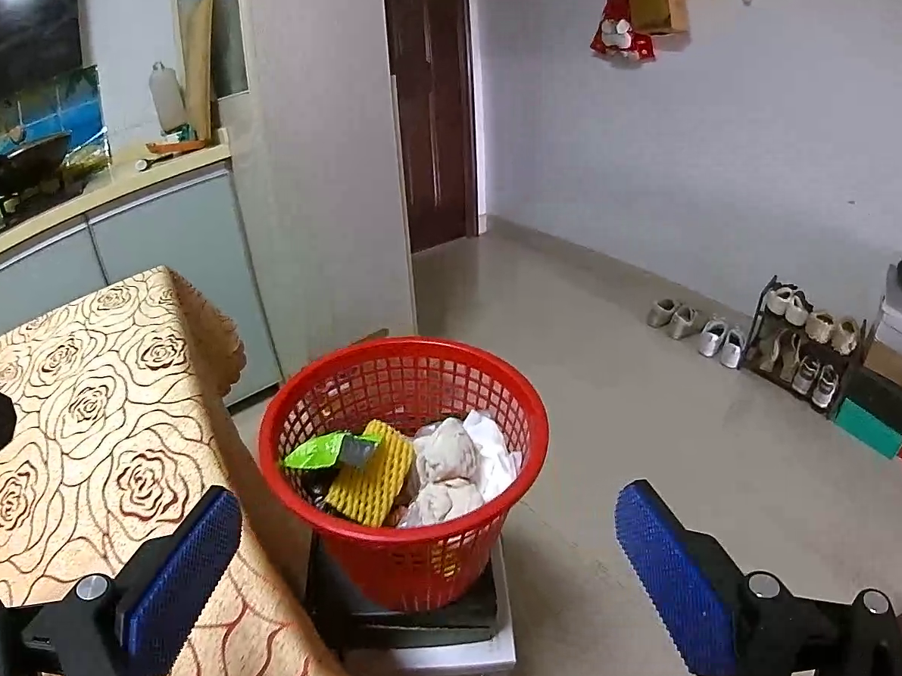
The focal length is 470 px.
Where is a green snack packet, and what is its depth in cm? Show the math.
Location: (341, 446)
Edge pixels: (290, 452), (376, 448)
Apparent span = √((376 − 290)² + (452 − 448)²) = 86 px
True span ≈ 6.2 cm
Depth = focal length × true span ÷ apparent span = 470 × 6.2 ÷ 86 = 33.9 cm
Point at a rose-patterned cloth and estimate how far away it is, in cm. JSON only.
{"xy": [119, 381], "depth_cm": 37.6}
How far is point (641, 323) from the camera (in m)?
1.615
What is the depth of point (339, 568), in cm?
42.4
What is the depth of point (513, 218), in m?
2.297
